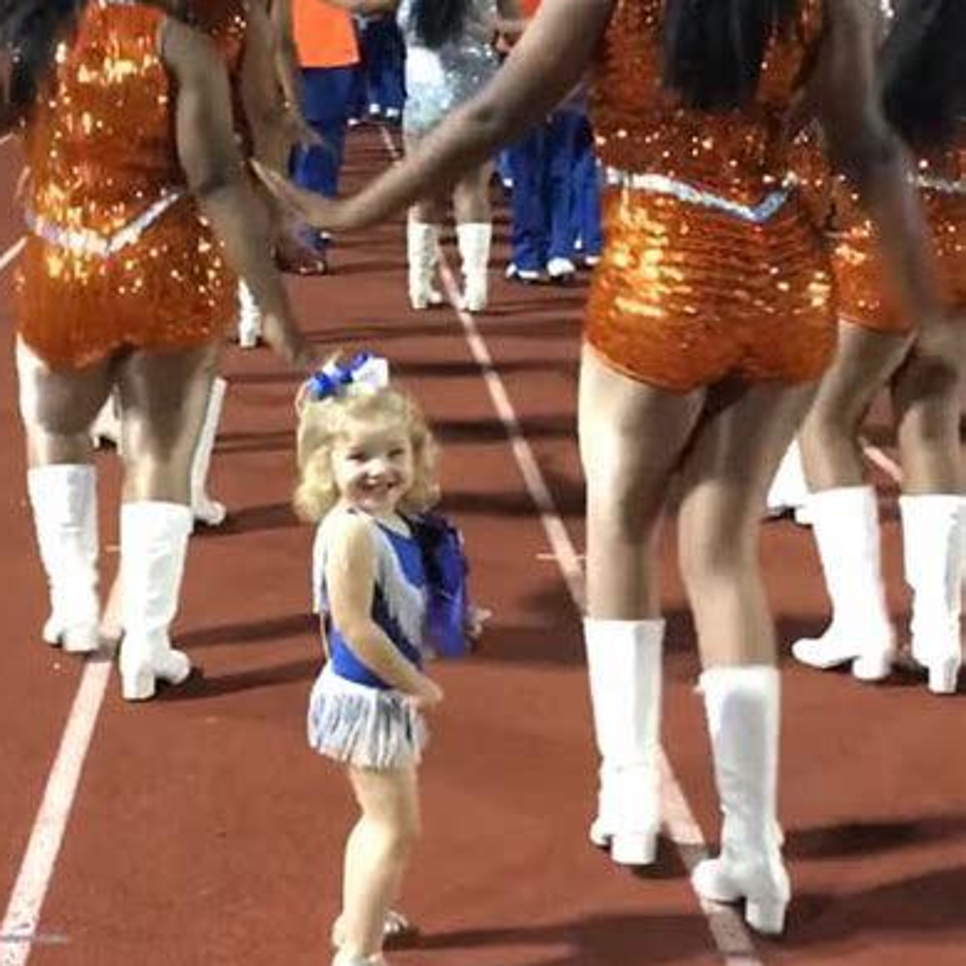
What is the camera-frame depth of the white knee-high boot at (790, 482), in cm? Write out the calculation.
Edge pixels: (793, 440), (801, 525)
Real size across the view ≈ 23.8 cm
Size in the image = √((801 − 793)² + (525 − 440)²) = 85 px
Focal length ≈ 2230 px
Distance from the camera = focal length × real size / size in the image = 2230 × 23.8 / 85 = 624.4 cm
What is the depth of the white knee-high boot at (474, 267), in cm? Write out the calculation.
Edge pixels: (473, 222), (473, 313)
Real size across the view ≈ 39.9 cm
Size in the image = 313 − 222 = 91 px
Distance from the camera = focal length × real size / size in the image = 2230 × 39.9 / 91 = 977.8 cm
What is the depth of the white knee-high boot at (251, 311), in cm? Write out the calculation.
Edge pixels: (246, 285), (246, 349)
Real size across the view ≈ 25.0 cm
Size in the image = 349 − 285 = 64 px
Distance from the camera = focal length × real size / size in the image = 2230 × 25.0 / 64 = 871.1 cm
